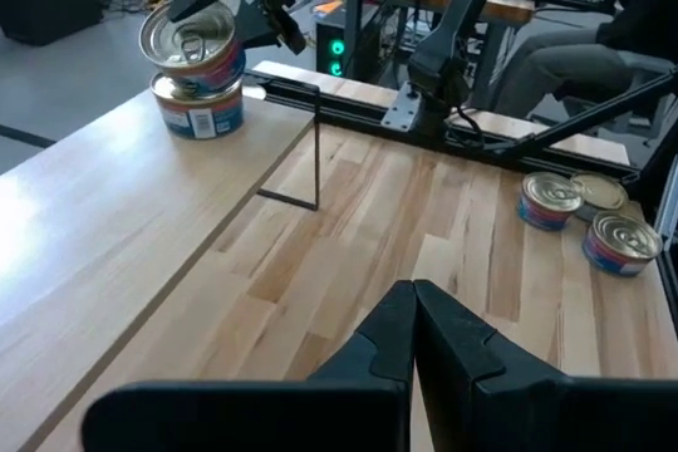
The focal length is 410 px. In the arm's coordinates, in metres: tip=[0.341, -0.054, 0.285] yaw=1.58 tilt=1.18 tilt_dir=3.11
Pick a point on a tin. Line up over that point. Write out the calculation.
Tin: pixel (202, 111)
Where the gripper would land: below the image
Gap right in the image ≈ -0.169 m
Gap up in the image ≈ 0.295 m
Image right, in the arm's axes = (cos(yaw), sin(yaw)) = (cos(1.58), sin(1.58)) = (-0.009, 1.000)
Image up, in the arm's axes = (-sin(yaw), cos(yaw)) = (-1.000, -0.009)
Move = gap right * image right + gap up * image up = -0.169 * (-0.009, 1.000) + 0.295 * (-1.000, -0.009) = (-0.293, -0.172) m
New position = tip + move = (0.341, -0.054) + (-0.293, -0.172) = (0.048, -0.226) m
Distance to move = sqrt((-0.293)^2 + (-0.172)^2) = 0.340 m
Lined up already (within 0.02 m)? 0.340 >= 0.02, so no
